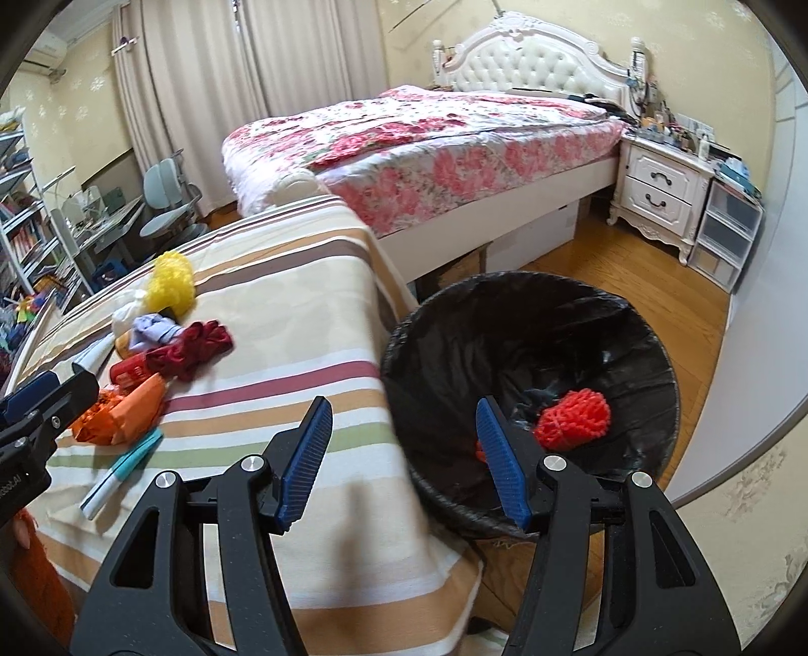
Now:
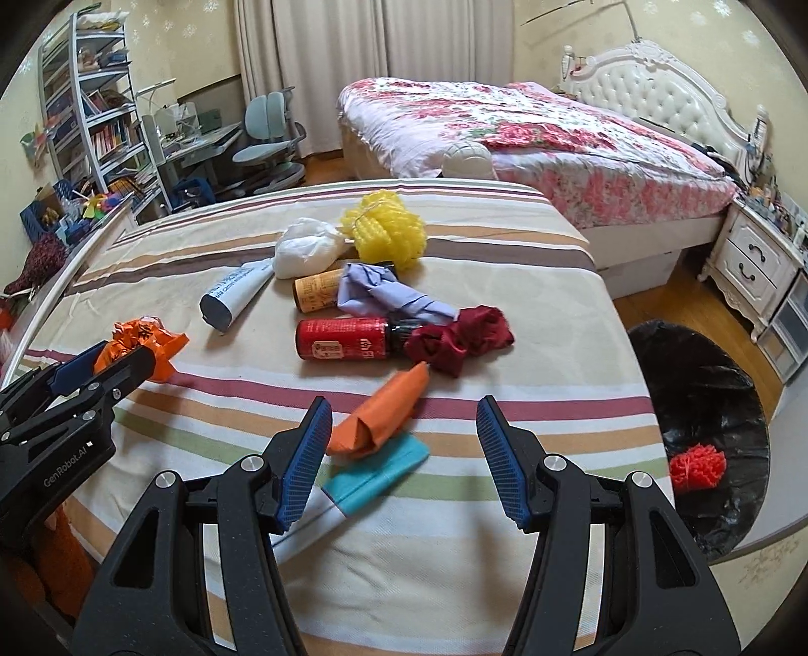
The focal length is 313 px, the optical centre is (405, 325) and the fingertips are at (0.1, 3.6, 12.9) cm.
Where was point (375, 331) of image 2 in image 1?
[141, 360]
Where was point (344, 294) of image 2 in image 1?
[133, 341]
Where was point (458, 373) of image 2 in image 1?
[191, 377]
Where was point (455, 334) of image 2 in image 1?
[178, 348]
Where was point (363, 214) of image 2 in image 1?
[153, 277]
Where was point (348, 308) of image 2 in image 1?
[136, 349]
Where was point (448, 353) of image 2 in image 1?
[171, 363]
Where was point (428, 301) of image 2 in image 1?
[175, 329]
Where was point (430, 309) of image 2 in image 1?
[176, 335]
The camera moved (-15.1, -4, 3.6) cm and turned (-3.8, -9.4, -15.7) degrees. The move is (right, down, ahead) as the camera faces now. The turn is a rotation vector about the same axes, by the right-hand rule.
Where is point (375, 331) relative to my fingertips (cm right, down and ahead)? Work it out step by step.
Match in image 1: (141, 360)
Lens distortion: too large to triangulate
Depth ≈ 16.6 cm
Right of the camera = (x - centre x) * depth / focal length = (375 - 405) * 16.6 / 313 = -1.6 cm
Down from the camera = (y - centre y) * depth / focal length = (331 - 325) * 16.6 / 313 = 0.3 cm
Offset = (right, down, depth) - fingertips = (-1.6, 0.3, 16.6) - (0.1, 3.6, 12.9) = (-1.7, -3.3, 3.7) cm
Between the fingers? no
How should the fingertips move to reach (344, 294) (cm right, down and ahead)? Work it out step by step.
Match in image 1: (133, 341)
Lens distortion: too large to triangulate
Depth ≈ 18.4 cm
Right of the camera = (x - centre x) * depth / focal length = (344 - 405) * 18.4 / 313 = -3.6 cm
Down from the camera = (y - centre y) * depth / focal length = (294 - 325) * 18.4 / 313 = -1.8 cm
Offset = (right, down, depth) - fingertips = (-3.6, -1.8, 18.4) - (0.1, 3.6, 12.9) = (-3.7, -5.4, 5.5) cm
Between the fingers? no
